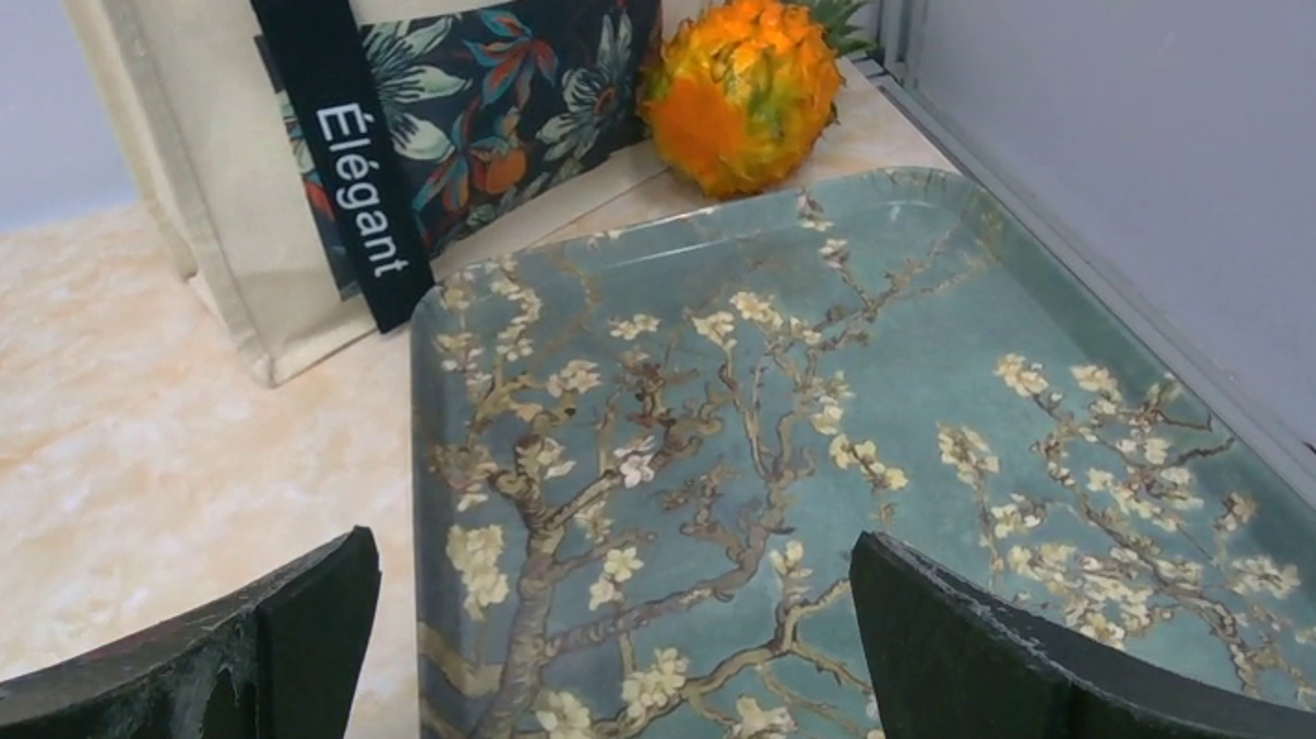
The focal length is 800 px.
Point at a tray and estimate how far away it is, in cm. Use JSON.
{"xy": [753, 379], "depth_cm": 36.4}
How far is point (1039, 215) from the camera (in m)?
0.46
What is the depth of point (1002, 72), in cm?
48.7
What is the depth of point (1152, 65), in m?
0.38
